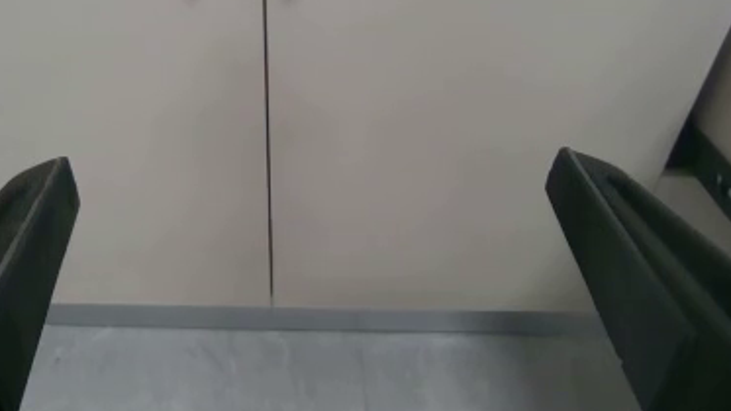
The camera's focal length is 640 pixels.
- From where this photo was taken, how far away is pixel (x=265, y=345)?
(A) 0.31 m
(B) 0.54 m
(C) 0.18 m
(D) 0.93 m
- (D) 0.93 m
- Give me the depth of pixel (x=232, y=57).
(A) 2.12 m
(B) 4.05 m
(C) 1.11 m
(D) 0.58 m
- (D) 0.58 m
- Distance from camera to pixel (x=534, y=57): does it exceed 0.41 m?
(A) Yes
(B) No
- (A) Yes
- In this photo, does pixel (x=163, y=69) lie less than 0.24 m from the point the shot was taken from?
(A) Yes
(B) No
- (B) No
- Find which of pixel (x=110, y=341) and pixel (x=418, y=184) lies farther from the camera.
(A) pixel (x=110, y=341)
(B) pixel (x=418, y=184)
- (A) pixel (x=110, y=341)
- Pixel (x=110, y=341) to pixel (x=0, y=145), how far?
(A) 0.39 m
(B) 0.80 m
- (A) 0.39 m
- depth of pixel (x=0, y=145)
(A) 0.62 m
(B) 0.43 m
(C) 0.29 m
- (A) 0.62 m
